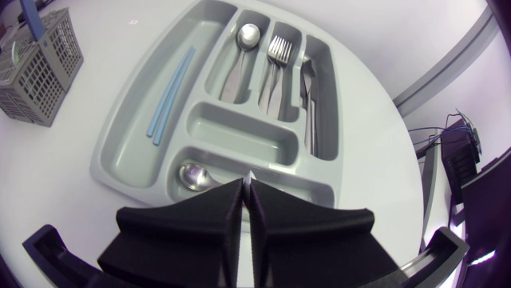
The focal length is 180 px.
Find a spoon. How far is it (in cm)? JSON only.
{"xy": [192, 176], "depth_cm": 18.1}
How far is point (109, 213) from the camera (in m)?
0.147
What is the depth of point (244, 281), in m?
0.158
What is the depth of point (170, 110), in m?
0.219
